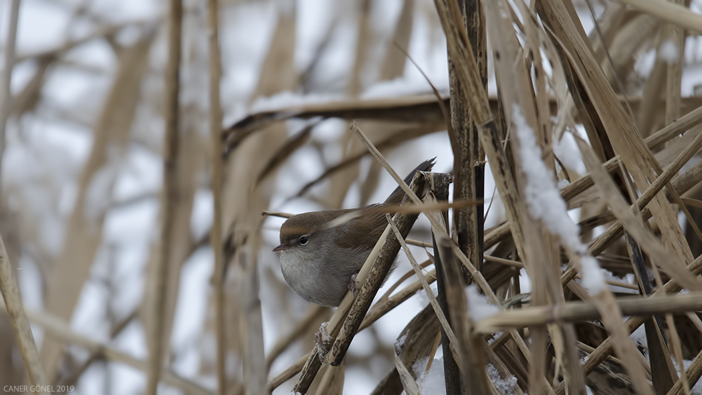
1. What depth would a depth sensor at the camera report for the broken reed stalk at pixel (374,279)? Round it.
About 45 cm.
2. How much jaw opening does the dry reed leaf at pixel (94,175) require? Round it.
About 3 cm, judging by the image.
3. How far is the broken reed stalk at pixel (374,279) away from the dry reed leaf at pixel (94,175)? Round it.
It comes to 42 cm.
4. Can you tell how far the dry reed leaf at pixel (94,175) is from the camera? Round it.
The camera is 77 cm from the dry reed leaf at pixel (94,175).
